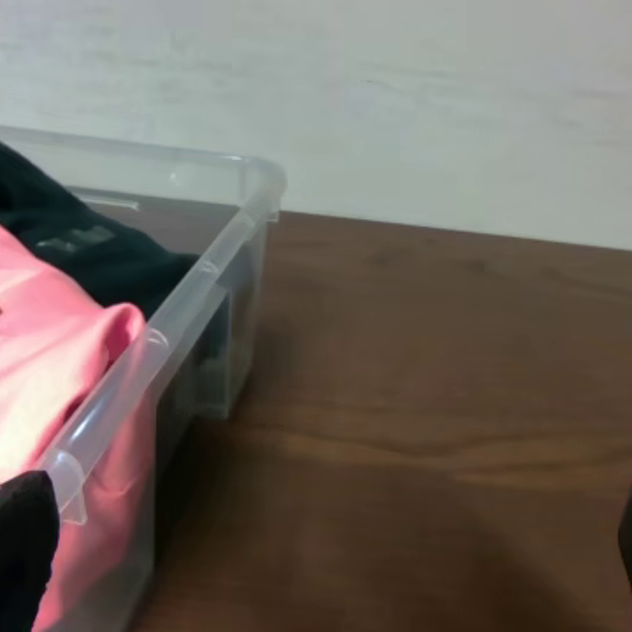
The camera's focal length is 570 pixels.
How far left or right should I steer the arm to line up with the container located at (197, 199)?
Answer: 8.9 cm to the left
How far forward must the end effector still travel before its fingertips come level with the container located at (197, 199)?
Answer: 27.8 cm
